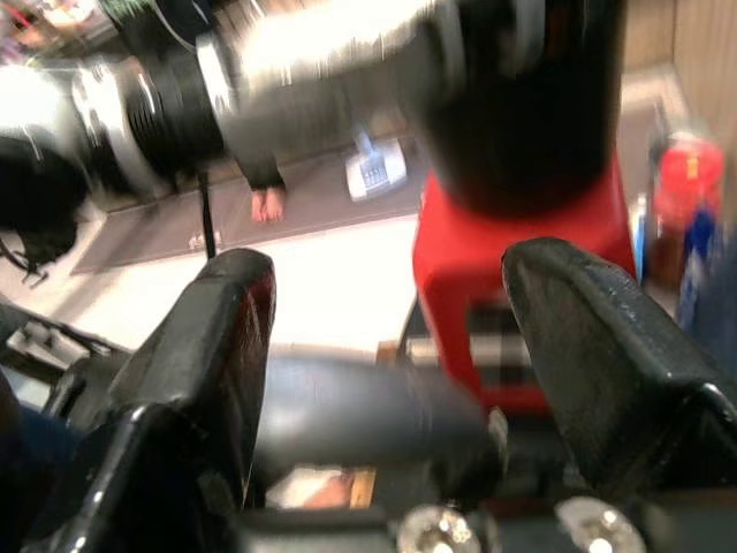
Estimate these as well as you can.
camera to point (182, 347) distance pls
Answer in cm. 6.2
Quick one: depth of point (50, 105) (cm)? 20.6
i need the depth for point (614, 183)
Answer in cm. 51.1
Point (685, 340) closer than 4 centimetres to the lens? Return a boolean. False
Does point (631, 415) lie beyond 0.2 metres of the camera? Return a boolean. False
